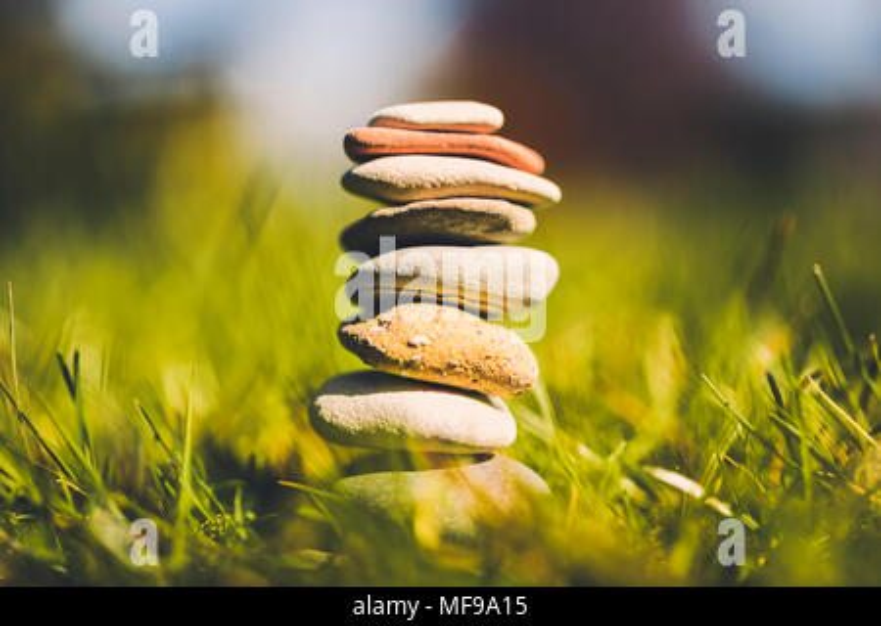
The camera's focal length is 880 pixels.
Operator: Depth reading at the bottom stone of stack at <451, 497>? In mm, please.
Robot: 235 mm
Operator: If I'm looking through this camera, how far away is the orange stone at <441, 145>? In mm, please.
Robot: 255 mm
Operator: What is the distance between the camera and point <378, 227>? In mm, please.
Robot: 255 mm
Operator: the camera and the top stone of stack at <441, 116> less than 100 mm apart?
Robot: no
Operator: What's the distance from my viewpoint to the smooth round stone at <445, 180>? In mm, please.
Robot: 247 mm
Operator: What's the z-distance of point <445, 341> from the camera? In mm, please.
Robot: 244 mm
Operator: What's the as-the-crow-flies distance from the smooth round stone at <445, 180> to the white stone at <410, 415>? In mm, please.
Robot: 66 mm
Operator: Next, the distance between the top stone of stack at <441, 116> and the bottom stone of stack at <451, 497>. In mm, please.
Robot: 108 mm
